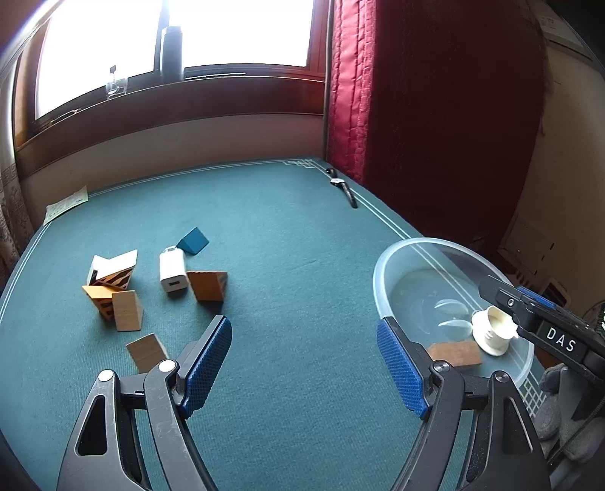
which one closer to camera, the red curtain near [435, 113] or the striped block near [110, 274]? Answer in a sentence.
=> I'd say the striped block.
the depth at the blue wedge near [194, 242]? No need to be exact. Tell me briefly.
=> Roughly 272 millimeters from the viewpoint.
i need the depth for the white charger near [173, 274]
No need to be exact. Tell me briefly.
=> Looks like 214 millimeters.
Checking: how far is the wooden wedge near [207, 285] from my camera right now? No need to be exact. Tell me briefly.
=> 204 millimeters.
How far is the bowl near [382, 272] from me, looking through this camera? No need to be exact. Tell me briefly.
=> 225 millimeters, roughly.
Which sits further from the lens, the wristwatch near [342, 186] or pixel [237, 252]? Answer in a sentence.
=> The wristwatch near [342, 186] is farther.
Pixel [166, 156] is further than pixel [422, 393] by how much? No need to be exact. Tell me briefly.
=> Roughly 435 millimeters farther from the camera.
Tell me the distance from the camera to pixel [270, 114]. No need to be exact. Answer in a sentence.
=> I'd estimate 549 millimeters.
